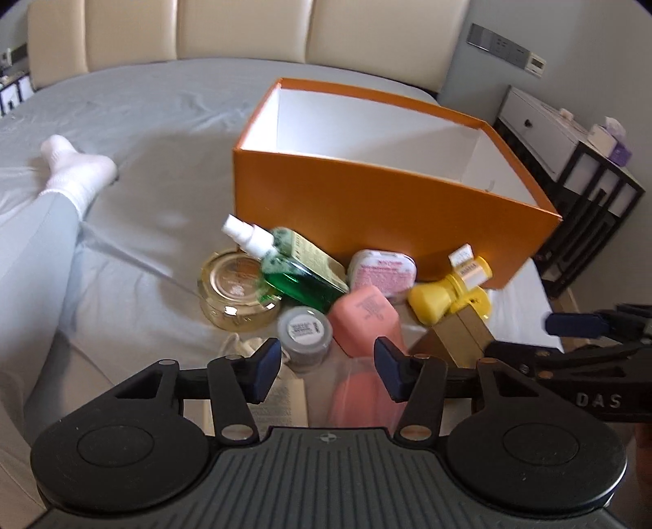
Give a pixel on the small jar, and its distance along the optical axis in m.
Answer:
(303, 332), 0.198 m

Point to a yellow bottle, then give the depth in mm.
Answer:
[448,291], 237 mm

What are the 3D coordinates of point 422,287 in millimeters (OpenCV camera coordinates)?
(79, 13, 242)

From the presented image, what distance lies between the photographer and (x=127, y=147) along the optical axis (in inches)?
14.54

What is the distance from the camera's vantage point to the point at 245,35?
693 millimetres

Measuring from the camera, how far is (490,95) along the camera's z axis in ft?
2.687

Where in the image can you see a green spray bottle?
[294, 265]

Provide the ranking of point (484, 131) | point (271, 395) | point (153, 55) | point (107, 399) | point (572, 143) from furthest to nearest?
point (153, 55), point (572, 143), point (484, 131), point (271, 395), point (107, 399)

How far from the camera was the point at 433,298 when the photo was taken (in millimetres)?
234

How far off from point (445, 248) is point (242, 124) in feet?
1.273

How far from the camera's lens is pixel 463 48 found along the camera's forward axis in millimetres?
709

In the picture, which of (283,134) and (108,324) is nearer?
(108,324)

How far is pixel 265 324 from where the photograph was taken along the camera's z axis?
0.221 metres

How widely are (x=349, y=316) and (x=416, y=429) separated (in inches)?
5.61

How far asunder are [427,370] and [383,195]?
14.5 centimetres

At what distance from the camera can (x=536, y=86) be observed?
73.9 cm

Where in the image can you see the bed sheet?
(162, 121)

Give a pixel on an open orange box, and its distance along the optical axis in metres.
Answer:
(366, 203), 0.211 metres

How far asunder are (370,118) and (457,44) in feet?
2.442

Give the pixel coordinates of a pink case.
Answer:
(366, 318)

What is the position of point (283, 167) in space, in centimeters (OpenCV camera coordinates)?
(-3.0, -6.9, 19.1)

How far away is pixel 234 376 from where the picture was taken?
0.084 m

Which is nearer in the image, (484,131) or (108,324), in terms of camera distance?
(108,324)
